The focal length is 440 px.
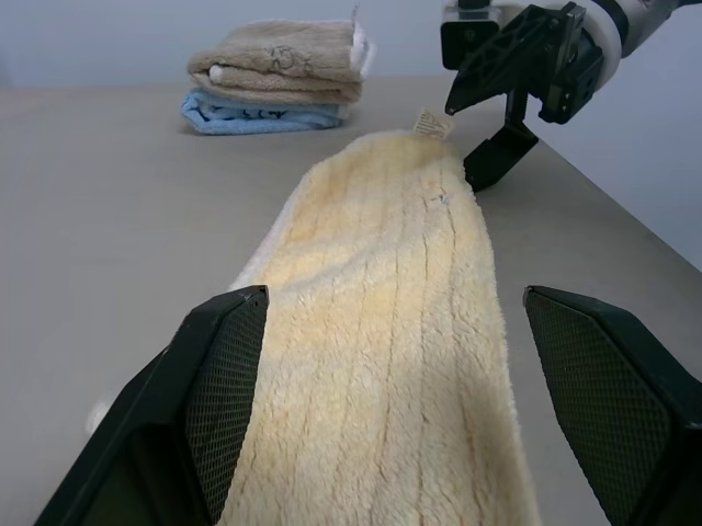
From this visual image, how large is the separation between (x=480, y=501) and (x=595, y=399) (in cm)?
3.9

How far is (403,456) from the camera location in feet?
0.351

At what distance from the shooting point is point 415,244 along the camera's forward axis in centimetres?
19.5

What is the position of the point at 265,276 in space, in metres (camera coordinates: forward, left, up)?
(0.197, 0.039, -0.005)

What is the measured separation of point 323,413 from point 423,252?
9.1 centimetres

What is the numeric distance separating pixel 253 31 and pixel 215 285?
0.999ft

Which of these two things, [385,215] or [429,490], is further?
[385,215]

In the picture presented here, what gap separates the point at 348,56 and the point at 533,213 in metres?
0.202

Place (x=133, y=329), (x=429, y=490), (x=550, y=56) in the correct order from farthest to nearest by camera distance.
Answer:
(x=550, y=56), (x=133, y=329), (x=429, y=490)

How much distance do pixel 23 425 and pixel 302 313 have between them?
0.323 feet

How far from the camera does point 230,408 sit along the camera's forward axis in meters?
0.075

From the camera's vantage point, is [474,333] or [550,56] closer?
[474,333]

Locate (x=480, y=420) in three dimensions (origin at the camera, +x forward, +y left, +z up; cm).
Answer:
(11.2, -3.3, -4.0)

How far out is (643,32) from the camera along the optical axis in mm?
258

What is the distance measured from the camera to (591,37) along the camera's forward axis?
0.773 ft

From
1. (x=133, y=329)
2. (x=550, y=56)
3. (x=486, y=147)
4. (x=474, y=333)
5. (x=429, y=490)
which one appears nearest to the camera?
(x=429, y=490)

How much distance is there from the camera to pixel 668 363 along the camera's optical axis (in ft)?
0.211

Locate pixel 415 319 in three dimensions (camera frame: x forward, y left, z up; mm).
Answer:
(149, -22, -19)

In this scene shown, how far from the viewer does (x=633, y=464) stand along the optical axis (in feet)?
0.212

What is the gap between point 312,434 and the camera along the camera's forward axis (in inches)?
4.56

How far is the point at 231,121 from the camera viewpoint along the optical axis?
1.294 ft

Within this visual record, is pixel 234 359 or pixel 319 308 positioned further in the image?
pixel 319 308

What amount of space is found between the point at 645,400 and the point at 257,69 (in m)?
0.371
